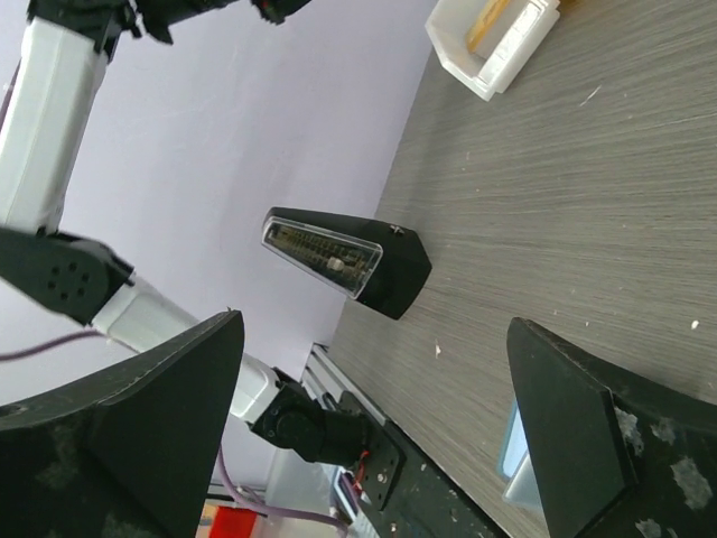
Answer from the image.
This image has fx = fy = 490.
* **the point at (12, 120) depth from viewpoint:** 41.9 cm
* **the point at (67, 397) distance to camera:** 8.5 cm
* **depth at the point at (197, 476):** 11.8 cm
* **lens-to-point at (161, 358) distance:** 10.7 cm
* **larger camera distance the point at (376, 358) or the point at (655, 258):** The point at (376, 358)
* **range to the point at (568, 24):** 48.9 cm
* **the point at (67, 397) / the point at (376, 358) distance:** 58.3 cm
